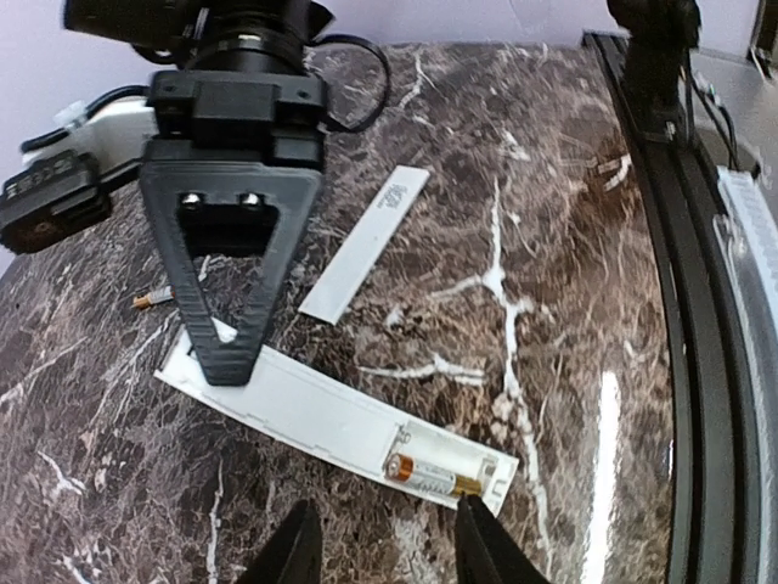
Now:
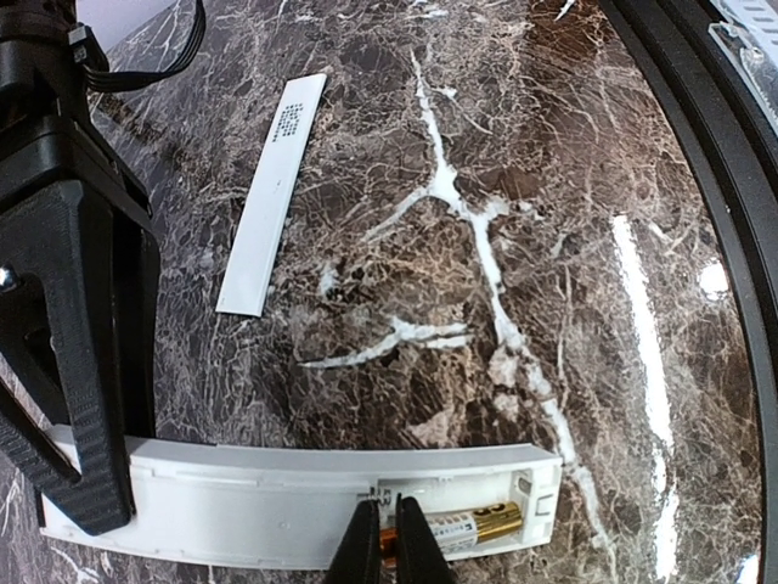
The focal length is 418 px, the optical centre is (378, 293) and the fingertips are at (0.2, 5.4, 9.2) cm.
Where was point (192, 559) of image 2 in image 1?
[268, 430]
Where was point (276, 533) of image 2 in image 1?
[335, 430]
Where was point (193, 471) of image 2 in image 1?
[302, 369]
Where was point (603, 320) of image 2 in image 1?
[577, 394]
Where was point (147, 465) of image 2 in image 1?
[273, 354]
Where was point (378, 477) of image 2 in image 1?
[410, 419]
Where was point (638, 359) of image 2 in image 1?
[595, 425]
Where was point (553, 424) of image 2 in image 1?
[527, 451]
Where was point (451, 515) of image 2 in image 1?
[442, 468]
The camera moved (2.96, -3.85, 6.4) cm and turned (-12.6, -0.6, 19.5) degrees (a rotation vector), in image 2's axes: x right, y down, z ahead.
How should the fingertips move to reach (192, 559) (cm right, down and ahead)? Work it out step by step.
In image 1: (268, 430)
Lens distortion: too large to triangulate
Depth by eye ~ 8.3 cm
Right of the camera ~ -4.7 cm
Down from the camera ~ 6.7 cm
From the fingertips = (right, down, depth) - fingertips = (-4.7, 6.7, 8.3) - (0.2, 5.4, 9.2) = (-4.9, 1.3, -0.9) cm
Would the fingertips close on that exact spot? maybe
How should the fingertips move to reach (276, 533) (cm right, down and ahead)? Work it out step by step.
In image 1: (335, 430)
Lens distortion: too large to triangulate
Depth by eye ~ 8.9 cm
Right of the camera ~ -2.5 cm
Down from the camera ~ 5.9 cm
From the fingertips = (right, down, depth) - fingertips = (-2.5, 5.9, 8.9) - (0.2, 5.4, 9.2) = (-2.7, 0.5, -0.3) cm
Would the fingertips close on that exact spot? maybe
